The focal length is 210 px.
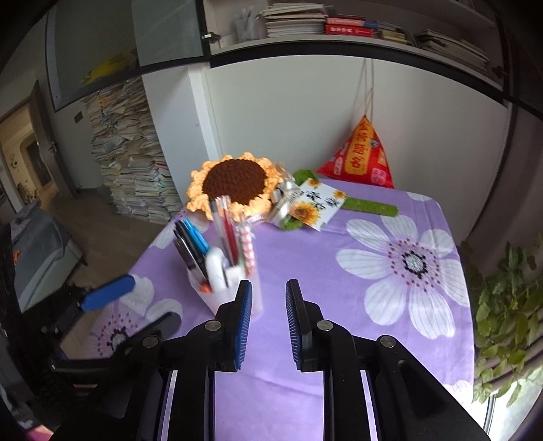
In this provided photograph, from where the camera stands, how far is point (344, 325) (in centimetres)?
22.9

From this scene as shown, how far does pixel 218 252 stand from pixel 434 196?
74.3cm

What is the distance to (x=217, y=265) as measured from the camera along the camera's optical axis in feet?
0.633

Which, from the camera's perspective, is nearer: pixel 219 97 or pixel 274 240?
pixel 274 240

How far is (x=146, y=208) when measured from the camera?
1.218 metres

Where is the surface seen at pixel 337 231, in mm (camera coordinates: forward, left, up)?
(345, -116, 0)

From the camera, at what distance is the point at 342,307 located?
24.8 cm

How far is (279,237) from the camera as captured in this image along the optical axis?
35.0cm

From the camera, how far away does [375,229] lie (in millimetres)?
337

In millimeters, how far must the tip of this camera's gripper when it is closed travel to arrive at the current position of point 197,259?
104

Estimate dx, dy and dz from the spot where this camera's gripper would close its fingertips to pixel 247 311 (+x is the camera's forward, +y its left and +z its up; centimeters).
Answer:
(-3.2, 1.2, -0.2)

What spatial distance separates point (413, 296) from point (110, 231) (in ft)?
5.880

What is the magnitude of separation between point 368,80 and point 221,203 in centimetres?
54.1

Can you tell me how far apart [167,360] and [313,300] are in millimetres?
226

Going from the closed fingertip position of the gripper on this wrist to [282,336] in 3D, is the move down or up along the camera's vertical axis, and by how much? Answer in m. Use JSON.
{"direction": "down", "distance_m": 0.090}

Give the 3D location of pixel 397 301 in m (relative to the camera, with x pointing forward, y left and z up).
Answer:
(0.237, -0.175, -0.096)

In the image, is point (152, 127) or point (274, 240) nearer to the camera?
point (274, 240)

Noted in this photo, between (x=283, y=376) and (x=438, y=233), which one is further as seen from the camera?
(x=438, y=233)

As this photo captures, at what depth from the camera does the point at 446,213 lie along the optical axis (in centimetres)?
57.9

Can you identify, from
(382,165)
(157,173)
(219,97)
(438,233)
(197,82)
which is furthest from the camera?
(157,173)

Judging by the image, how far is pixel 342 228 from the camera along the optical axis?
0.349 meters

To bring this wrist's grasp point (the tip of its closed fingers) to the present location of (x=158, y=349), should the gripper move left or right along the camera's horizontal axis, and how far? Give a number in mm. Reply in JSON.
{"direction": "left", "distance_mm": 42}

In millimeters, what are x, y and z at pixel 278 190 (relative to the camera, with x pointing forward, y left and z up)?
(374, -16, 75)

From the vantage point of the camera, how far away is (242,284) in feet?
0.371

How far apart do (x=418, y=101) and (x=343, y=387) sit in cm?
67.2

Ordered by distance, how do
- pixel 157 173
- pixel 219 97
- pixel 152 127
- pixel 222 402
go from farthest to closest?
pixel 157 173
pixel 152 127
pixel 219 97
pixel 222 402

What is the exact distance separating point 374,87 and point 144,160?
1084mm
